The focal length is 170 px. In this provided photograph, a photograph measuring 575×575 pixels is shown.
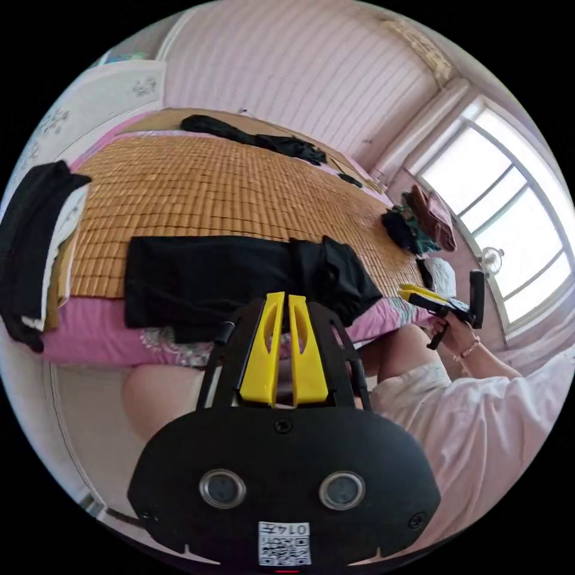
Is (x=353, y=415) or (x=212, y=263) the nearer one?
(x=353, y=415)

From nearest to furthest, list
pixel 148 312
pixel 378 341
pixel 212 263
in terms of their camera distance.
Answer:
1. pixel 148 312
2. pixel 212 263
3. pixel 378 341

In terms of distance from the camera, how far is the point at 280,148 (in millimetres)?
906

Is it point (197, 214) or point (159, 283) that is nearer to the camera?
point (159, 283)

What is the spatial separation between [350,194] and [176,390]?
1366 mm

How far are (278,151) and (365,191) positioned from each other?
0.88 m

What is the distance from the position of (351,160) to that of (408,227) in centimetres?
174.2

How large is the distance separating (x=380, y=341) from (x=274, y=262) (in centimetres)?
61.7

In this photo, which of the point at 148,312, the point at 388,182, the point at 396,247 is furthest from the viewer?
the point at 388,182

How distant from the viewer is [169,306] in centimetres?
28.8

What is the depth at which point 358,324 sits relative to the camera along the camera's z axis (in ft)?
1.70

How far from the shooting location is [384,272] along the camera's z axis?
2.410 feet

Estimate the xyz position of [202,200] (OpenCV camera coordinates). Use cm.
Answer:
(-27.9, -29.2, 44.4)

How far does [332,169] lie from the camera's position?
1203mm

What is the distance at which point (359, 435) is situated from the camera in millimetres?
42

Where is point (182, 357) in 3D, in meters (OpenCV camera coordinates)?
(-0.219, 0.131, 0.287)

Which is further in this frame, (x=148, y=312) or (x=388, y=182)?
(x=388, y=182)

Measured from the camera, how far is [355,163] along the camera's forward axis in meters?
1.92

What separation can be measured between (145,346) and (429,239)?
4.827 feet

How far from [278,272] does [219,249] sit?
0.532 feet

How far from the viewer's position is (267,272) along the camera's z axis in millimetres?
422

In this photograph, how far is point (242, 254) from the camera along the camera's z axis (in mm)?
412

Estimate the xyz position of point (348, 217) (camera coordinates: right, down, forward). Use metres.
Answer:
(0.314, -0.409, 0.834)
